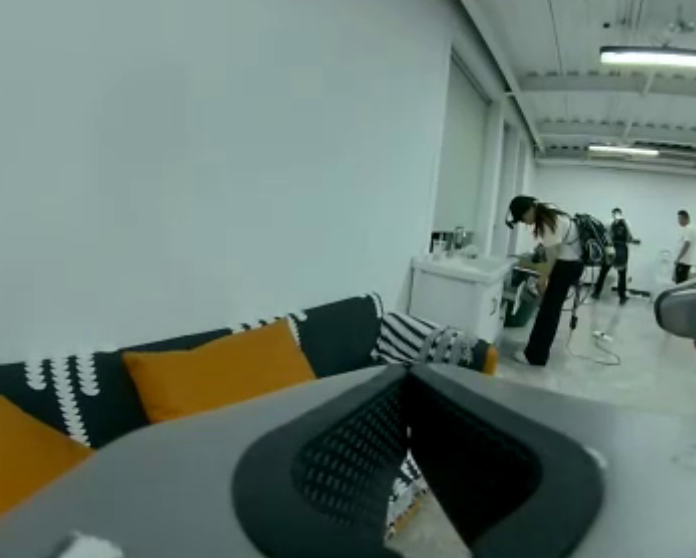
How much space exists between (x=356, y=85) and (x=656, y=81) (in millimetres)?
3494

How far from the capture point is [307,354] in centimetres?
120.8

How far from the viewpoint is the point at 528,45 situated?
202.7 cm

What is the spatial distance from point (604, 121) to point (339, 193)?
480.9 cm

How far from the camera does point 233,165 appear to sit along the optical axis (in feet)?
3.051

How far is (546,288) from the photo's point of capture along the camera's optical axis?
6.799 ft

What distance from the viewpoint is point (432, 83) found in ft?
5.428

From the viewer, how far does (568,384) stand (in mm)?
1928

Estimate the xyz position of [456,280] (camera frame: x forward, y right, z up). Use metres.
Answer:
(1.752, 0.646, -0.018)

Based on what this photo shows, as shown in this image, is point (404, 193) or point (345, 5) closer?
point (345, 5)

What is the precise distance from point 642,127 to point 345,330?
17.596 ft

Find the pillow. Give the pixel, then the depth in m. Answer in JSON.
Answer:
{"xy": [215, 370], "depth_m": 0.849}

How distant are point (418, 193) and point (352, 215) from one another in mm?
619

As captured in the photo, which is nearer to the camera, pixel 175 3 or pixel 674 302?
pixel 674 302

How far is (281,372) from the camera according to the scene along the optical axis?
0.974 meters

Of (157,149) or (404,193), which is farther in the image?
(404,193)

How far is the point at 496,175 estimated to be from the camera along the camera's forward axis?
3.103 metres

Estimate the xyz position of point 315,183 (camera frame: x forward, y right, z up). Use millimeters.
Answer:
(1192, -137, 378)
